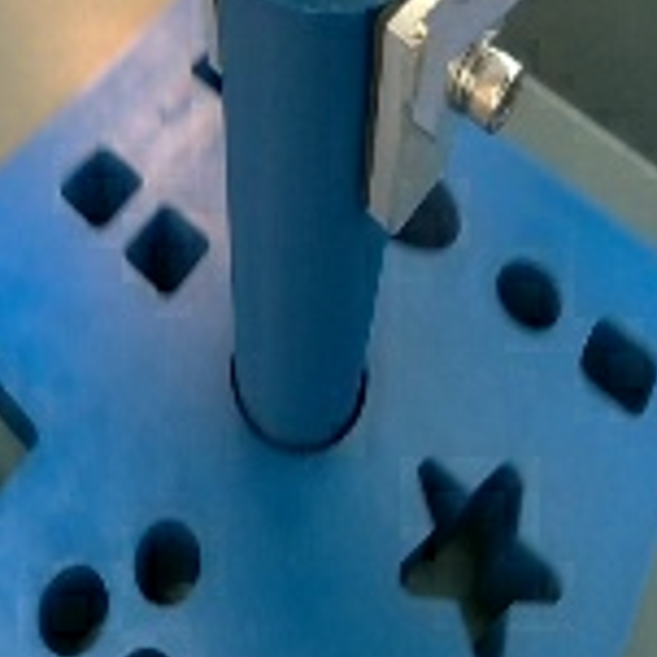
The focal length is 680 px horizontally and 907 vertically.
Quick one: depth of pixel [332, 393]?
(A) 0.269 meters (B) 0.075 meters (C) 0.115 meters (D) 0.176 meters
D
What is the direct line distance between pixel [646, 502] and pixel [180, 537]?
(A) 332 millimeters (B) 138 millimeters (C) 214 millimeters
B
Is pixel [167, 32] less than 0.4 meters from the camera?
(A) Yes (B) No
A
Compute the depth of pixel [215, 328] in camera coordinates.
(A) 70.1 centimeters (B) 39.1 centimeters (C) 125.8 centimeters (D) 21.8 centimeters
D
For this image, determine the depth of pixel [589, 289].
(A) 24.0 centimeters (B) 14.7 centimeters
A
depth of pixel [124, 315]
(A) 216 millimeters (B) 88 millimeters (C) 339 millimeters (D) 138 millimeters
A
